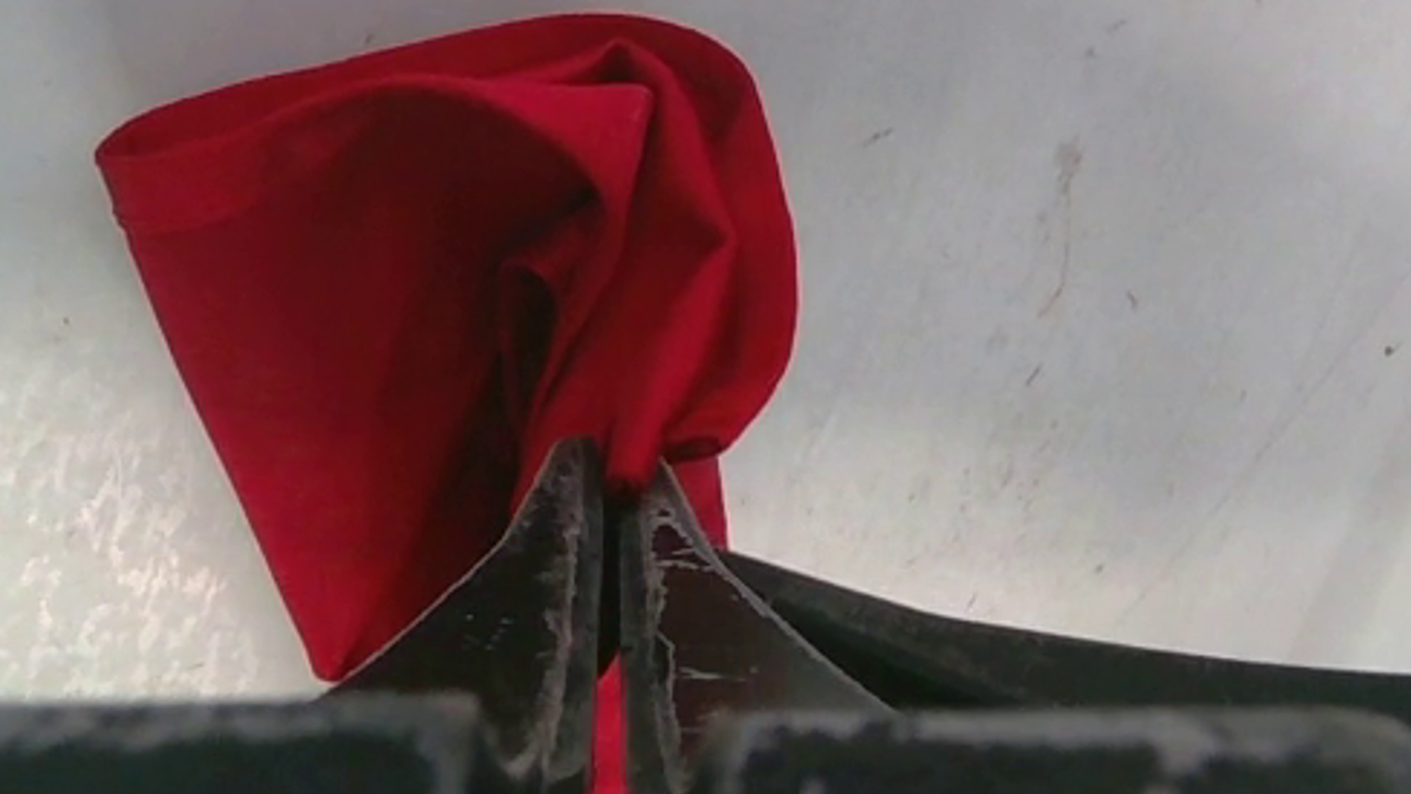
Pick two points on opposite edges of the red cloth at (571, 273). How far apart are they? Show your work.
Real span ≈ 8.4 cm
Edge pixels: (201, 410), (783, 195)
Apparent span = √((783 − 201)² + (410 − 195)²) = 620 px
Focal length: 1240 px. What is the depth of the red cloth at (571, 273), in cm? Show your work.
Distance from the camera = focal length × real span ÷ apparent span = 1240 × 8.4 ÷ 620 = 16.8 cm
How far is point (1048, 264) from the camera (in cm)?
27.6
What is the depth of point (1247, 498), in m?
0.400
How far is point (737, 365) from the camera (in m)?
0.174
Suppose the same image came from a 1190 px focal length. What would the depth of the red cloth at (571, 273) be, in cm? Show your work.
Distance from the camera = focal length × real span ÷ apparent span = 1190 × 8.4 ÷ 620 = 16.1 cm
